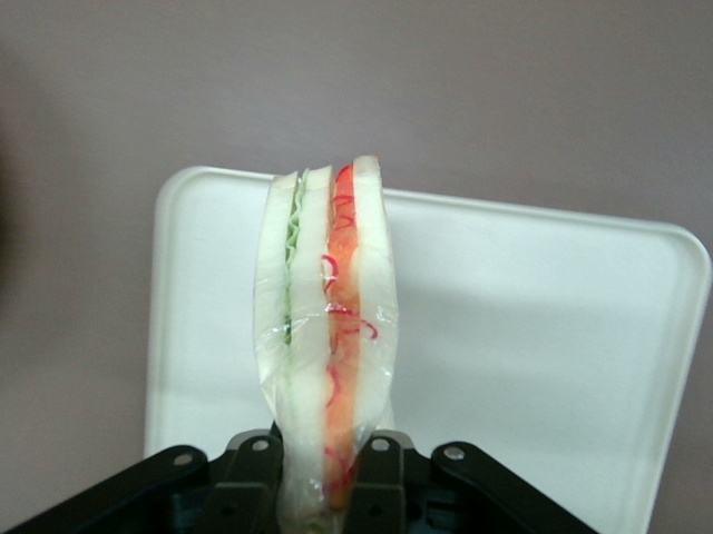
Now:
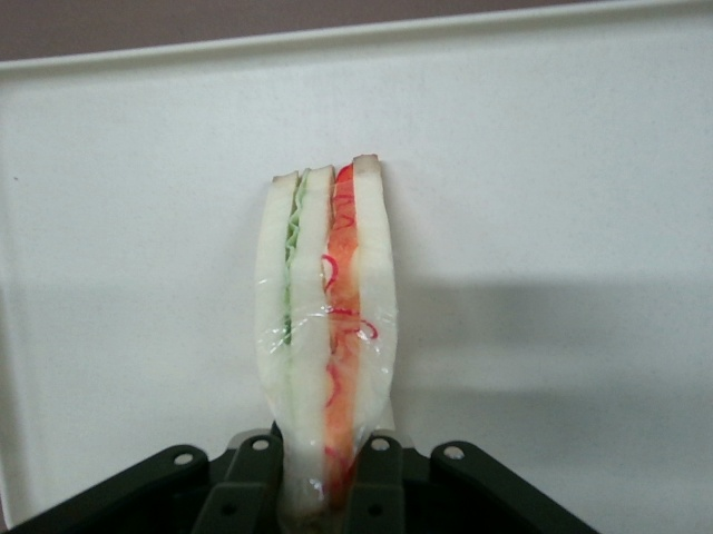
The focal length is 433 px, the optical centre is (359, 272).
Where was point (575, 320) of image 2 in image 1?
[560, 393]
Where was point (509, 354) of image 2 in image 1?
[517, 407]
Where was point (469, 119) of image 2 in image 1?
[521, 262]
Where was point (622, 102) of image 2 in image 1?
[610, 270]
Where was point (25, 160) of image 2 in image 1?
[215, 227]
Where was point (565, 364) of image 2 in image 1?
[549, 418]
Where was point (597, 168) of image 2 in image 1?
[590, 305]
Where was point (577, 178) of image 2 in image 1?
[577, 309]
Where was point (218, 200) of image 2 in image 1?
hidden
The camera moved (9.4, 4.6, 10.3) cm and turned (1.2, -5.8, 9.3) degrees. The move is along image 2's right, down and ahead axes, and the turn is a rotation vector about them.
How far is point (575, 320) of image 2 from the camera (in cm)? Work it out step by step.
Same point in image 1: (560, 393)
Lens distortion: small
Corrected for the turn = (560, 393) rotated by (-1.2, 5.8, -9.3) degrees = (636, 370)
Parallax in x = 636 − 575 = 61 px
Pixels from centre = 636 − 359 = 277 px
Depth = (focal length × move right − pixels from centre × move ahead) / parallax = (433 × 9.4 − 277 × 10.3) / 61 = (4070.2 − 2853.1) / 61 = 1217.1 / 61 = 20.0 cm
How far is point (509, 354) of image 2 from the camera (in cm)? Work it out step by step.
Same point in image 1: (517, 407)
Lens distortion: small
Corrected for the turn = (517, 407) rotated by (-1.2, 5.8, -9.3) degrees = (592, 391)
Parallax in x = 592 − 509 = 83 px
Pixels from centre = 592 − 359 = 233 px
Depth = (focal length × move right − pixels from centre × move ahead) / parallax = (433 × 9.4 − 233 × 10.3) / 83 = (4070.2 − 2399.9) / 83 = 1670.3 / 83 = 20.1 cm
